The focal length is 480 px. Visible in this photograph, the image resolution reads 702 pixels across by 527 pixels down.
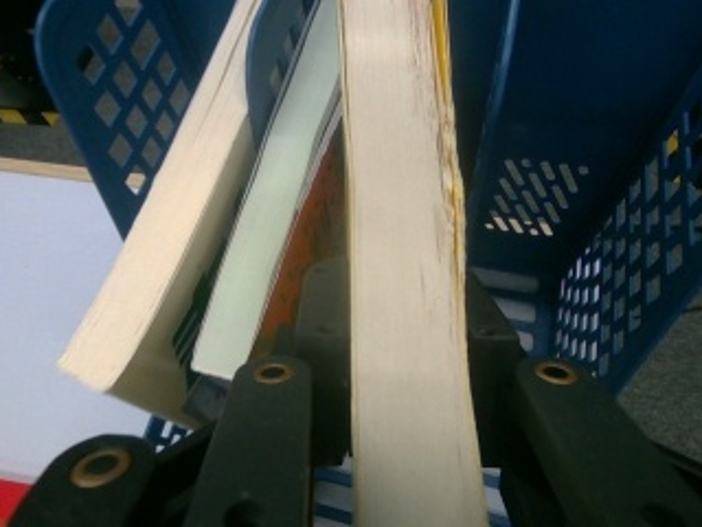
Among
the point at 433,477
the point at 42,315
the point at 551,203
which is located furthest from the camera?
the point at 42,315

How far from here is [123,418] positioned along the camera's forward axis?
1.251 ft

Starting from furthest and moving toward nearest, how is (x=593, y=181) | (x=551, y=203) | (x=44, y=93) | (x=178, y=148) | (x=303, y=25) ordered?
1. (x=44, y=93)
2. (x=551, y=203)
3. (x=593, y=181)
4. (x=303, y=25)
5. (x=178, y=148)

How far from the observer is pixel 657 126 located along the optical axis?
23.3cm

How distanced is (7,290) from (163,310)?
0.41m

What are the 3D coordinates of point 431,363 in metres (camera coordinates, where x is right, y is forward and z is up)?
(0.012, 0.072, -0.015)

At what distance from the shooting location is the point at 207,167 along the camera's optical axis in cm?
15.4

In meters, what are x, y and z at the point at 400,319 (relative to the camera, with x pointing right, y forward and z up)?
(0.008, 0.074, -0.009)

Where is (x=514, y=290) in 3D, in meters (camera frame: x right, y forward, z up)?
(0.134, 0.392, -0.022)

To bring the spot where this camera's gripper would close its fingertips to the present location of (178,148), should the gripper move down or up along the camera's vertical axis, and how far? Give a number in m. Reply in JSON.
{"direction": "up", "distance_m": 0.045}

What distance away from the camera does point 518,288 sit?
1.290 ft

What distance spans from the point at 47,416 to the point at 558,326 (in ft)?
1.36

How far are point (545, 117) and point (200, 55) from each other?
18.7 centimetres

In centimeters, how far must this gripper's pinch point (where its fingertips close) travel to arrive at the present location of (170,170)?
8.5

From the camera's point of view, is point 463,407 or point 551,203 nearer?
point 463,407

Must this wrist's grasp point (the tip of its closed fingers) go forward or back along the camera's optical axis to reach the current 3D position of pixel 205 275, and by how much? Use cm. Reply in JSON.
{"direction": "forward", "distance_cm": 4.5}

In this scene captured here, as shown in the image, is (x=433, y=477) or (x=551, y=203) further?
(x=551, y=203)

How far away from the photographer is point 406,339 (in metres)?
0.07

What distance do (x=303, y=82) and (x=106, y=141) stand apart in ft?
0.32

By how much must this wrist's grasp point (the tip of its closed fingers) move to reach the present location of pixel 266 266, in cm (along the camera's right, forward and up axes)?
(-3.3, 3.5, 0.6)

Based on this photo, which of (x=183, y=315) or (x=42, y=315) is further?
(x=42, y=315)

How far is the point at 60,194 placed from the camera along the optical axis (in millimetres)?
486

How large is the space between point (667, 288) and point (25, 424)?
459 mm

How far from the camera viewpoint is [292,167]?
0.16 m

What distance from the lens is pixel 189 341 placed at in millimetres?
157

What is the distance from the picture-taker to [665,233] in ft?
0.67

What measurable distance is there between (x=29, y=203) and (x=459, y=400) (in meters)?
0.55
